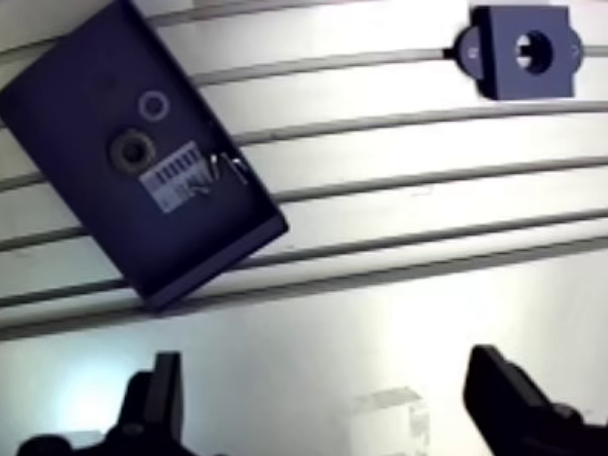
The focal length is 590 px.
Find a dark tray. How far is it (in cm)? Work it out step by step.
Location: (59, 110)
Opposite edges: (71, 209), (209, 108)
Apparent size = √((209 − 71)² + (209 − 108)²) = 171 px
Physical size ≈ 12.9 cm
Distance = focal length × physical size / apparent size = 590 × 12.9 / 171 = 44.5 cm
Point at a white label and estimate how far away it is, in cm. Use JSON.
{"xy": [173, 167], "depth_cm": 43.6}
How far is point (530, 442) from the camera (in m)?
0.109
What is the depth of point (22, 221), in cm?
45.8
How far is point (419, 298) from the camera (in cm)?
48.1
